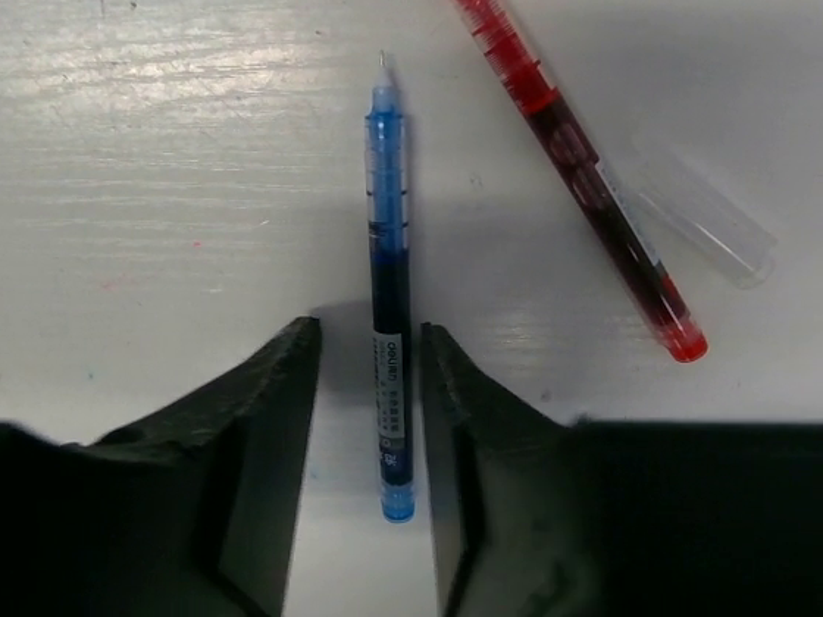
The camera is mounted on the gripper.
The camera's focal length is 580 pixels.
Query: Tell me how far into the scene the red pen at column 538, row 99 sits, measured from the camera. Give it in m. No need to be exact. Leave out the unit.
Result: 0.13
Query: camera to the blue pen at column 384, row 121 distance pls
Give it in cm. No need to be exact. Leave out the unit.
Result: 13
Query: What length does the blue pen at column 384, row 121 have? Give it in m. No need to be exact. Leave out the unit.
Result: 0.12
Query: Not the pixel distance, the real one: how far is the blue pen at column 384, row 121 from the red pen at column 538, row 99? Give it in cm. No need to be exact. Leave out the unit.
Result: 3
